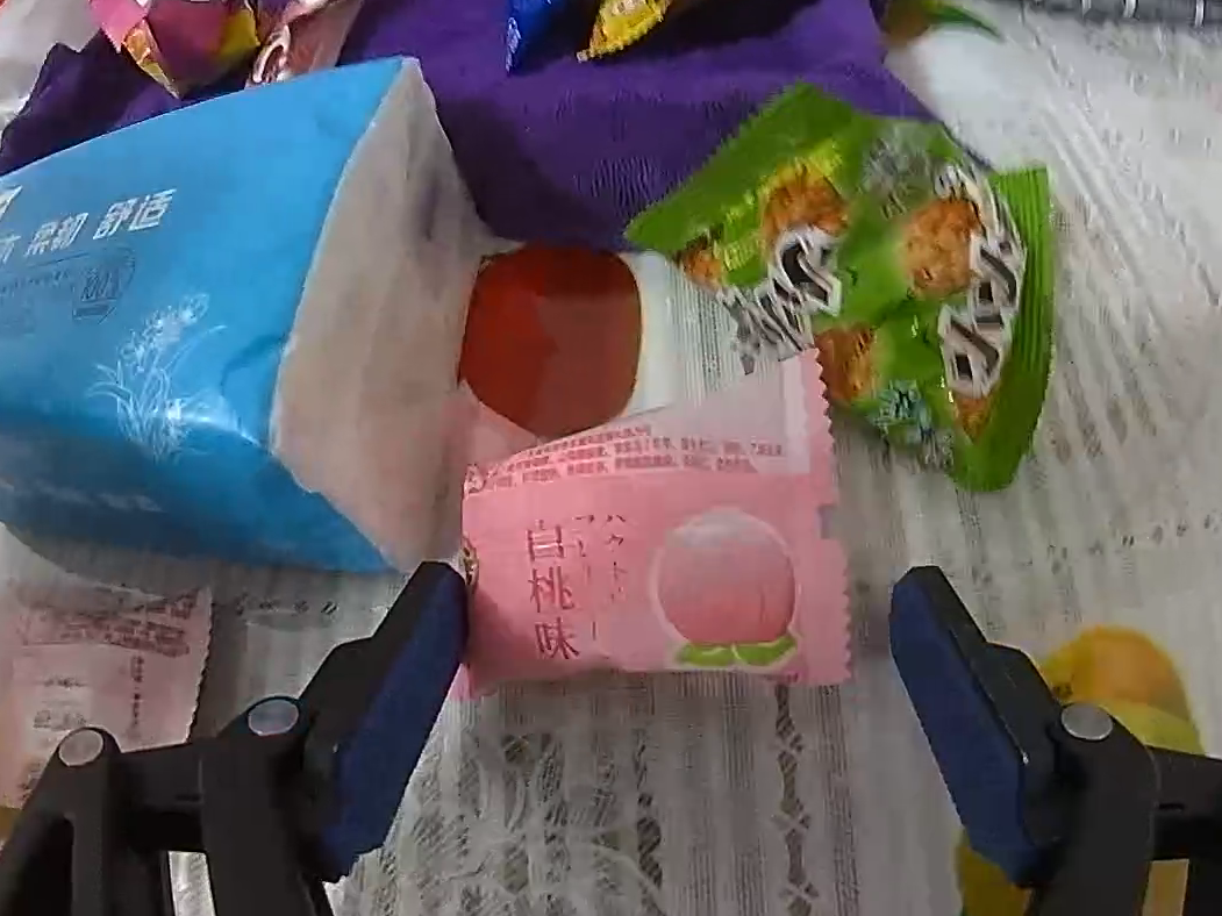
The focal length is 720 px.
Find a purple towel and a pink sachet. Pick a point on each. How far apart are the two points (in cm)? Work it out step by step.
Purple towel: at (564, 147), depth: about 14.4 cm
Pink sachet: at (655, 541), depth: about 10.7 cm
Gap across the image: about 7.7 cm
Depth gap = 14.4 - 10.7 = 3.7 cm
Total distance = sqrt(gap across the image^2 + depth gap^2) = sqrt(7.7^2 + 3.7^2) = 8.5 cm
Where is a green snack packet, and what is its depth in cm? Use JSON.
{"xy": [842, 230], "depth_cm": 10.5}
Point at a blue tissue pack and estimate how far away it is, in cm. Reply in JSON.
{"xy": [190, 330], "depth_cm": 8.8}
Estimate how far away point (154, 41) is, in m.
0.173
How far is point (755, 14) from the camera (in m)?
0.194
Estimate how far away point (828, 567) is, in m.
0.108
